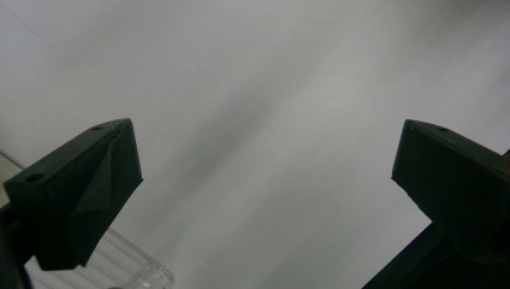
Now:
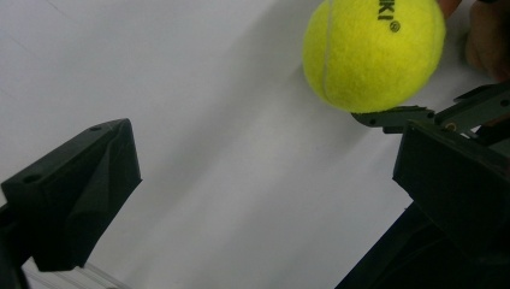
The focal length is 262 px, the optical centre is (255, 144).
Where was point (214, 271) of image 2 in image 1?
[247, 253]
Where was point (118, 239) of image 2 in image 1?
[149, 210]
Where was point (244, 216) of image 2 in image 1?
[284, 196]
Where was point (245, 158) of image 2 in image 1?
[292, 133]
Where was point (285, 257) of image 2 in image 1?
[322, 244]
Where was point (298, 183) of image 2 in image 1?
[344, 165]
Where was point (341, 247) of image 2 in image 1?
[380, 238]
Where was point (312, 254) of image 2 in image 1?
[350, 243]
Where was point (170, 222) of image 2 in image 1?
[205, 196]
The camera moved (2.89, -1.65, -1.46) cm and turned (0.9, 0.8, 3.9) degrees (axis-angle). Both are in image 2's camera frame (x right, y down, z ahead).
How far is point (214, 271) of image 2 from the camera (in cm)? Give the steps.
Same point in image 1: (247, 253)
Lens distortion: small
Without the rotation = (247, 253) rotated by (-0.9, -0.8, -3.9) degrees = (251, 258)
Disparity in x = 251 - 214 = 37 px
Pixels from centre = 251 - 255 = -4 px
Depth = (focal length * move right - pixels from centre * move ahead) / disparity = (262 * 2.89 - (-4) * (-1.46)) / 37 = (757.18 - 5.84) / 37 = 751.34 / 37 = 20.3 cm
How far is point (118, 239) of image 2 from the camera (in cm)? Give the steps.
Same point in image 1: (149, 210)
Lens distortion: small
Without the rotation = (149, 210) rotated by (-0.9, -0.8, -3.9) degrees = (149, 222)
Disparity in x = 149 - 118 = 31 px
Pixels from centre = 149 - 255 = -106 px
Depth = (focal length * move right - pixels from centre * move ahead) / disparity = (262 * 2.89 - (-106) * (-1.46)) / 31 = (757.18 - 154.76) / 31 = 602.42 / 31 = 19.4 cm
